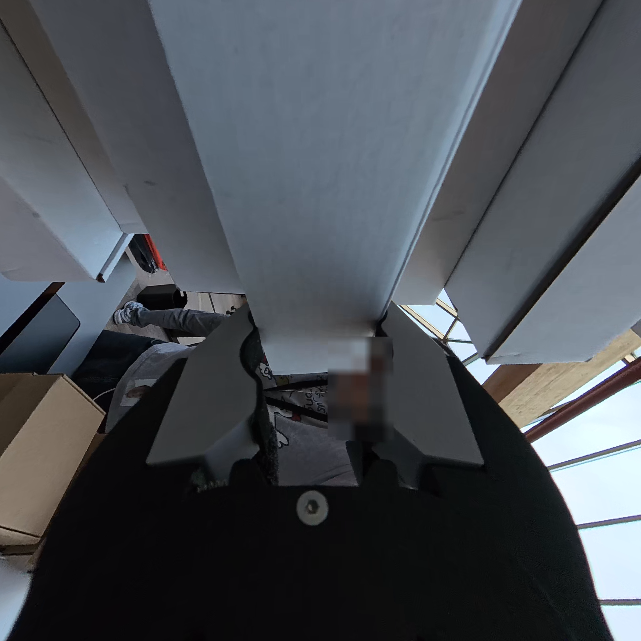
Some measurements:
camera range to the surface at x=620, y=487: 3817 millimeters
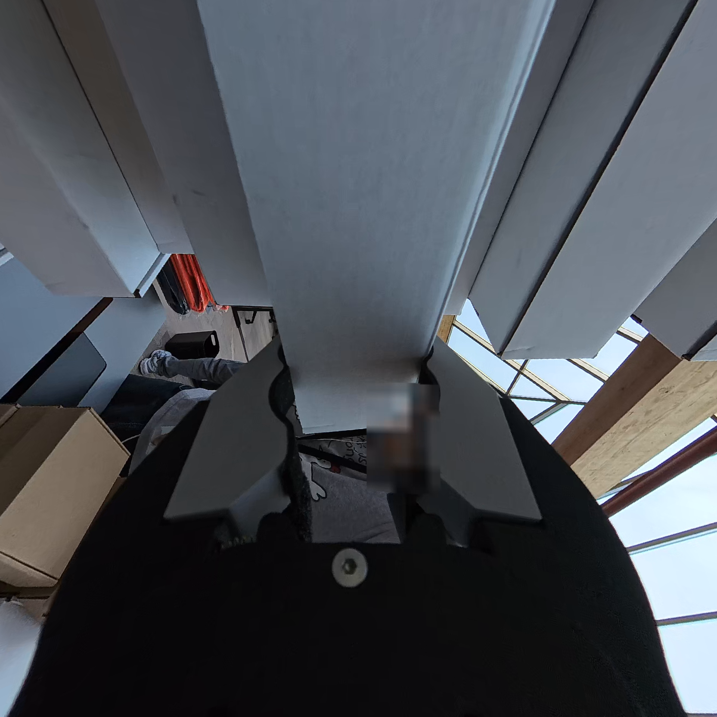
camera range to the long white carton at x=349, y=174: 64 millimeters
